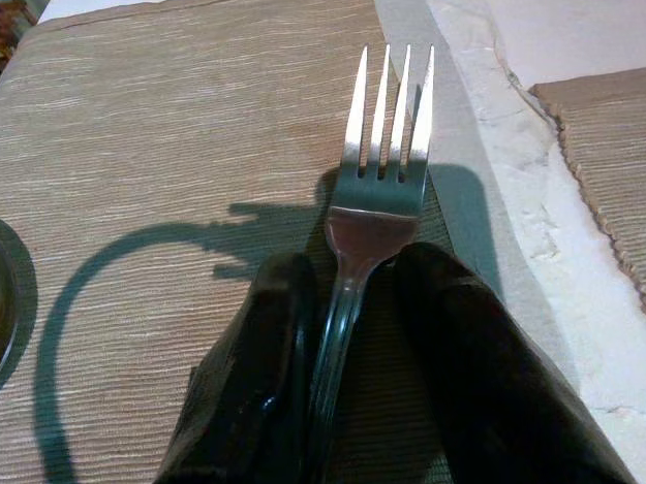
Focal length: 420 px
(1) Of the two, the spot at <497, 57> and the silver fork at <382, 189>, which is closest to the camera? Return JSON.
Solution: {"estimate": "silver fork at <382, 189>"}
(2) Tell which is farther away: the spot at <100, 140> or the spot at <215, 266>. Return JSON.
Solution: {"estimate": "spot at <100, 140>"}
(3) The spot at <596, 37> from the silver fork at <382, 189>, distance (centimetres)? Return JSON.
Solution: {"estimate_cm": 9.6}
(4) Which is closest to the camera between the spot at <596, 37> and the spot at <279, 329>? Return JSON.
Solution: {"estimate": "spot at <279, 329>"}
(5) is the spot at <253, 263> closer than 26 cm to the camera
Return JSON.
Solution: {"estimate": true}
(6) Tell me how far into the scene the spot at <67, 462> sits, measured from the camera. [centimetres] Return JSON.
Solution: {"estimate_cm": 9.2}
